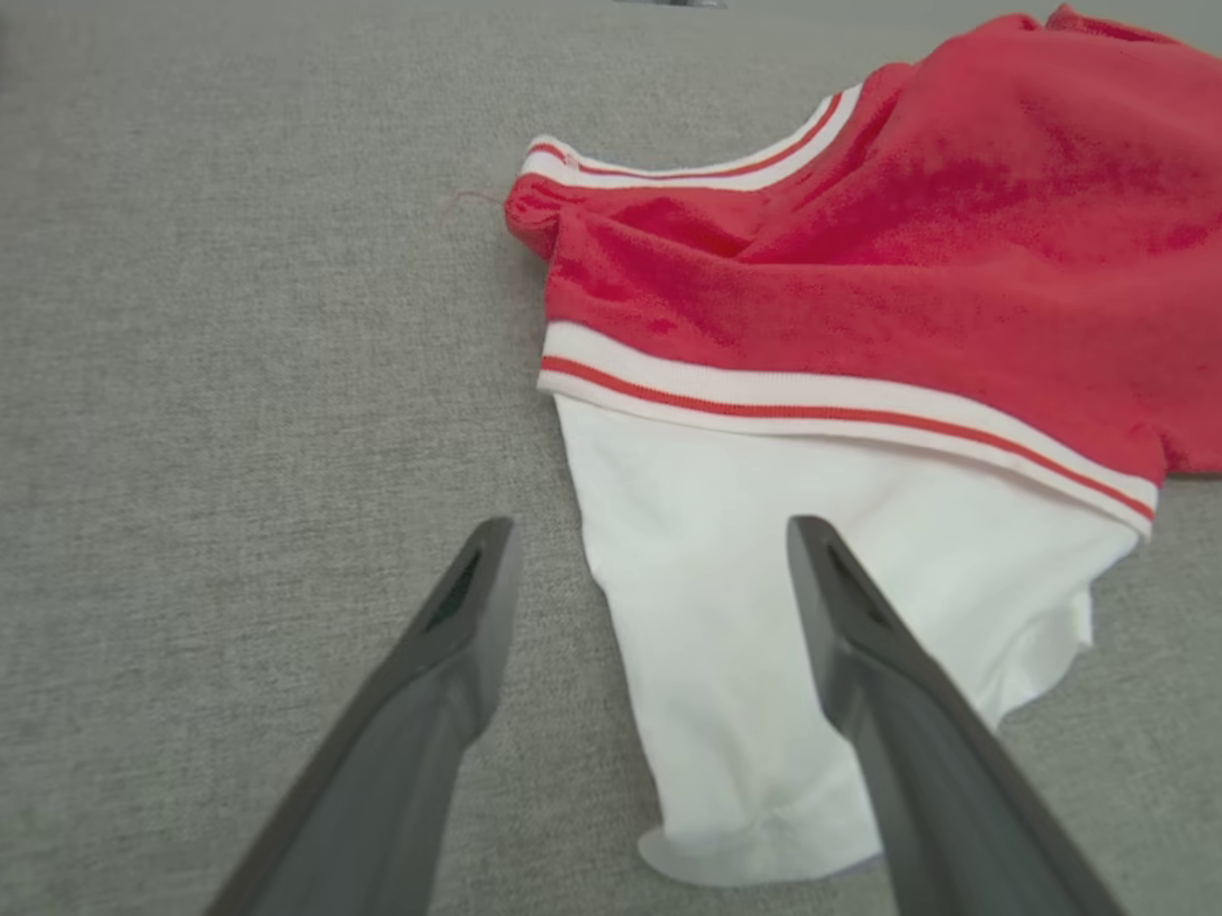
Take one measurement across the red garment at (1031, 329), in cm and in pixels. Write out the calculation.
Actual size ≈ 12.6 cm
Edge pixels: (956, 37), (1074, 492)
Size in pixels = √((1074 − 956)² + (492 − 37)²) = 470 px
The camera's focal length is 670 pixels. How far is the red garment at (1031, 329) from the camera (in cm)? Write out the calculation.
Distance from the camera = focal length × actual size ÷ size in pixels = 670 × 12.6 ÷ 470 = 18.0 cm
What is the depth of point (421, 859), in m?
0.07
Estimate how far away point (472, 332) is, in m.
0.18
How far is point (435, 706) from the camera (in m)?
0.07
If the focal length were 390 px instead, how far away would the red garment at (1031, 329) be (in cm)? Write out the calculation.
Distance from the camera = focal length × actual size ÷ size in pixels = 390 × 12.6 ÷ 470 = 10.5 cm
